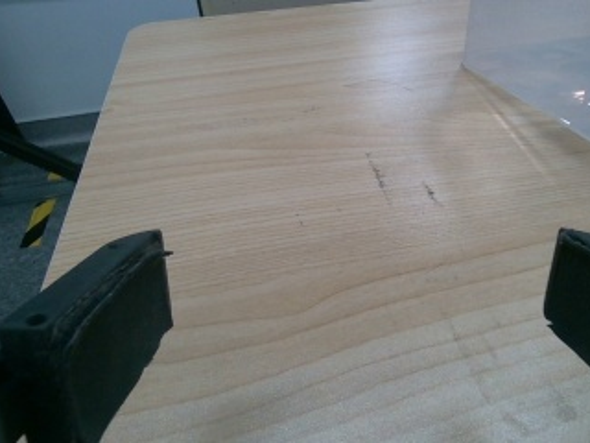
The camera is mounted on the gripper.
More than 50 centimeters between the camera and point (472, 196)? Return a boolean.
false

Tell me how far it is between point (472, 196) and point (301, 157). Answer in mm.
approx. 123 millimeters

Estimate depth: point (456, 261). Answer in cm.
approx. 22.0 centimeters

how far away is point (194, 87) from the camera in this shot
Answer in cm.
approx. 38.7 centimeters

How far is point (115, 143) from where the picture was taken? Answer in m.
approx. 0.327 meters

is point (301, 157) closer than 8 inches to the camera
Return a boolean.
false

